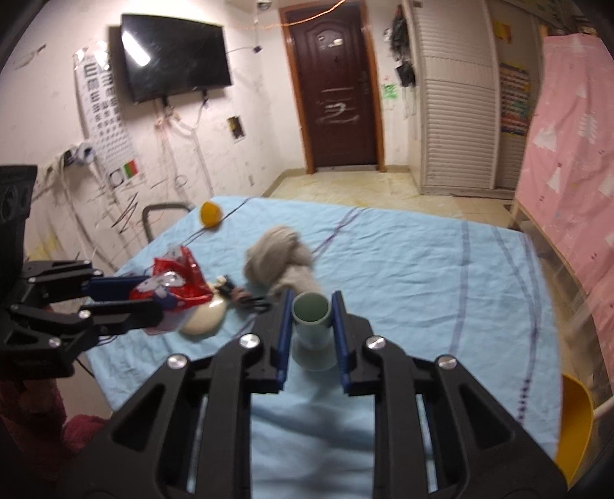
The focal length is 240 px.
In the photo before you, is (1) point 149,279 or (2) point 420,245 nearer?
(1) point 149,279

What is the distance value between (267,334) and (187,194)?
4.625 feet

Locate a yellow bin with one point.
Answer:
(576,422)

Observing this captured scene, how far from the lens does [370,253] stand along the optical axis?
0.859ft

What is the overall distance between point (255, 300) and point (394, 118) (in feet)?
8.28

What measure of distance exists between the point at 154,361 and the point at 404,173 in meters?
2.67

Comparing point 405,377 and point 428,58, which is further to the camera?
point 428,58

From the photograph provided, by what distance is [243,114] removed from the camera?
1.81 m

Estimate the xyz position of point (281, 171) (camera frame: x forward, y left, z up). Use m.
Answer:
(2.707, 0.348, 0.842)

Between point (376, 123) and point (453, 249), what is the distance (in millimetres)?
2423

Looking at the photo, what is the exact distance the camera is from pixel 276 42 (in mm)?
1838

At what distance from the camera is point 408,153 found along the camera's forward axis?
229.0cm

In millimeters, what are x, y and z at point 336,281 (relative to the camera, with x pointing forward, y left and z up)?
(235, -26, -40)

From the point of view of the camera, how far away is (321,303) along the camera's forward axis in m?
0.12

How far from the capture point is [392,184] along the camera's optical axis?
2.21 meters

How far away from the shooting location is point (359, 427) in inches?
4.49

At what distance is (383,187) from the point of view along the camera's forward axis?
7.126 feet

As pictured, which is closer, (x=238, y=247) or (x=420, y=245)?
(x=420, y=245)

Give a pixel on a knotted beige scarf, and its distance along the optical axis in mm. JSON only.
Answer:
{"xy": [280, 257], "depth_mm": 201}
